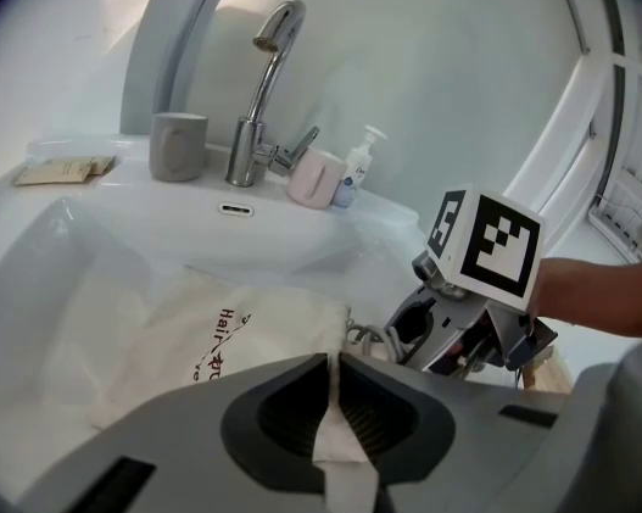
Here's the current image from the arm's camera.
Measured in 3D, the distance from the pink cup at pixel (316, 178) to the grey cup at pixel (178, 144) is 204mm.
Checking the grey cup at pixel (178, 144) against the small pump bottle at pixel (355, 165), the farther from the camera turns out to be the small pump bottle.
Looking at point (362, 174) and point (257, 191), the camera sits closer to point (257, 191).
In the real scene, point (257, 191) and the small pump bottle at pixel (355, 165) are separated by 185mm, point to point.
